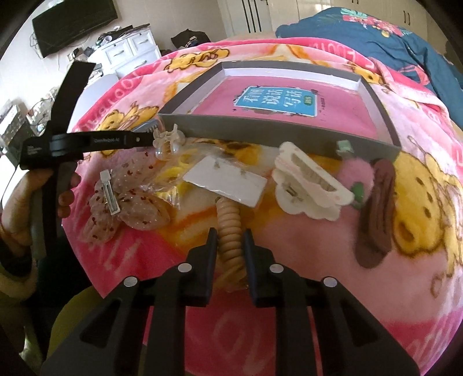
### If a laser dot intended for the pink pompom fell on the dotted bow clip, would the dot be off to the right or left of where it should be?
left

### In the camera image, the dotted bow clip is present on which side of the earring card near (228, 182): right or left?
left

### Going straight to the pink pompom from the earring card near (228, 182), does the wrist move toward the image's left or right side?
right

